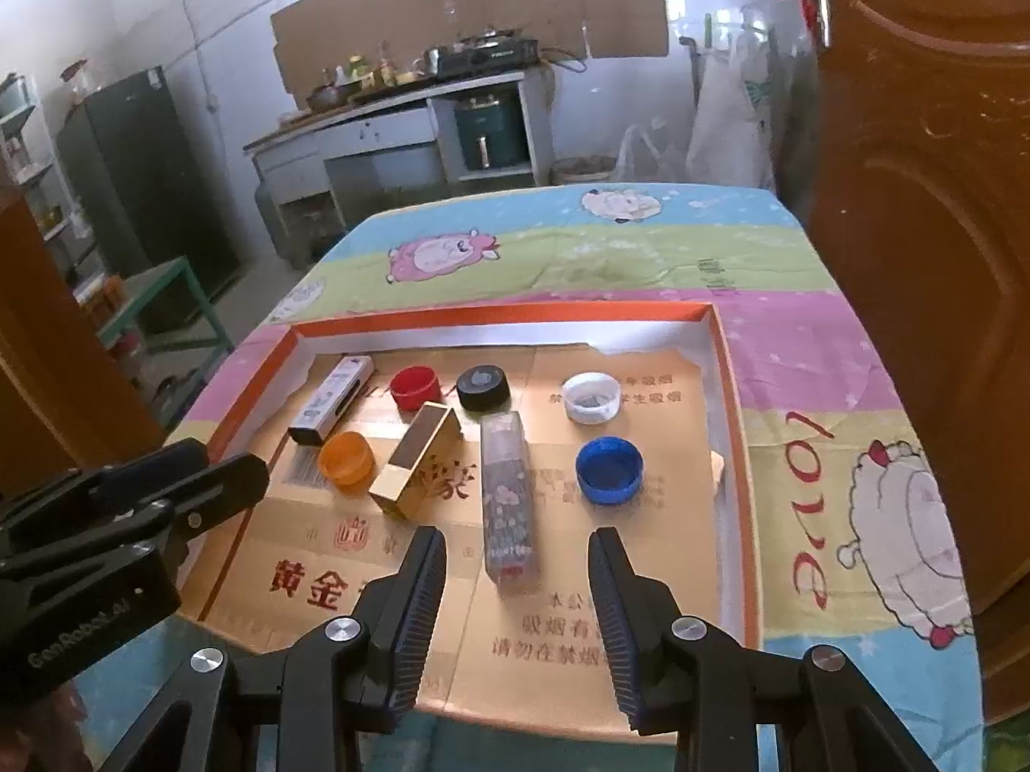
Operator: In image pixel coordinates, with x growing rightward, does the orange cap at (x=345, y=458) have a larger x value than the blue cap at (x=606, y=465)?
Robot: no
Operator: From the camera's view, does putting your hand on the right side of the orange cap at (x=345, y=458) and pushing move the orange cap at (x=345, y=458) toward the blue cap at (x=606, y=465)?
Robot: no
